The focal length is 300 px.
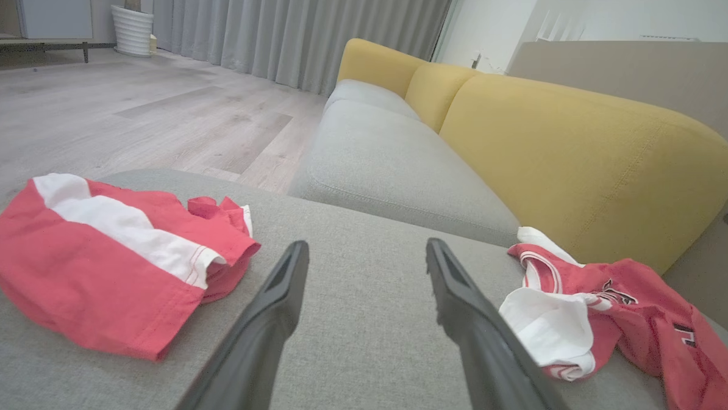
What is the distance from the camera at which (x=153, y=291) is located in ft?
0.625

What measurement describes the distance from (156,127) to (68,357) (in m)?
1.581

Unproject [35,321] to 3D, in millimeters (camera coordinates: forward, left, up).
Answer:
(175, 210, -74)

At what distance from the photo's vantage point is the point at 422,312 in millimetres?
282

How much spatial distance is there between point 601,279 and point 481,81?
1188 millimetres

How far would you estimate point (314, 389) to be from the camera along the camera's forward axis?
0.635 feet

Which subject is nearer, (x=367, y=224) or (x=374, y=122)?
(x=367, y=224)

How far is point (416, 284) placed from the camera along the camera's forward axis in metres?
0.319

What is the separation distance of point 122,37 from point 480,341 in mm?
3657

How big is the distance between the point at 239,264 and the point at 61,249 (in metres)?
0.116

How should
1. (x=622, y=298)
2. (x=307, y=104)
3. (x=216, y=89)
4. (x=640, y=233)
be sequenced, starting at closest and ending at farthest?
1. (x=622, y=298)
2. (x=640, y=233)
3. (x=216, y=89)
4. (x=307, y=104)

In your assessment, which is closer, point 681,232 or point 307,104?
point 681,232

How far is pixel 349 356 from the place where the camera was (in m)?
0.222

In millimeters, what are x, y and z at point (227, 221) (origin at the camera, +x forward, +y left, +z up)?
(280, 128, -15)

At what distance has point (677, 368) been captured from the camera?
0.834ft

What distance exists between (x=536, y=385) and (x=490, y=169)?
3.460 feet

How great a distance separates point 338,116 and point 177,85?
1807 mm

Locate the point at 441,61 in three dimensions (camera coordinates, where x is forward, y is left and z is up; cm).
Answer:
(307.5, -78.0, 145.1)

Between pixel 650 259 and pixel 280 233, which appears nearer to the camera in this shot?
pixel 280 233

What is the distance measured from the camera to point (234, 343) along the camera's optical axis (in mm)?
63

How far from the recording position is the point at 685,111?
75.7cm

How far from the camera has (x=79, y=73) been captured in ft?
6.011

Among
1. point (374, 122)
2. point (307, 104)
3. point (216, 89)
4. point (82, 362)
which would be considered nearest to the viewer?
point (82, 362)
